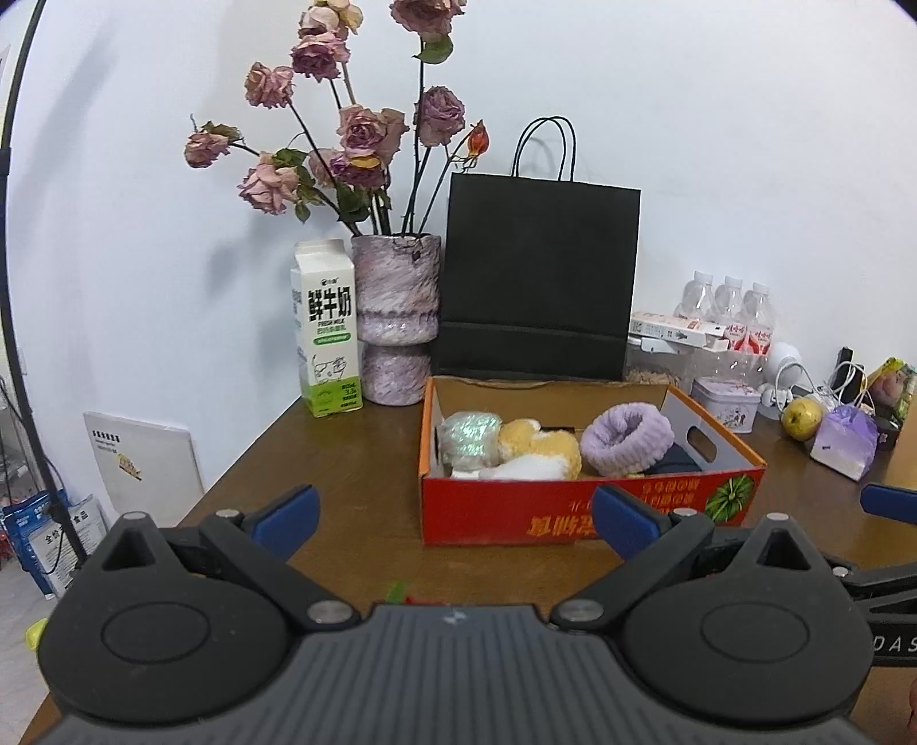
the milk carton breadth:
3 inches
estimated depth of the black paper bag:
21 inches
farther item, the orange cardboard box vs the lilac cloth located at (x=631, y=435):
the lilac cloth
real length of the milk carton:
9 inches
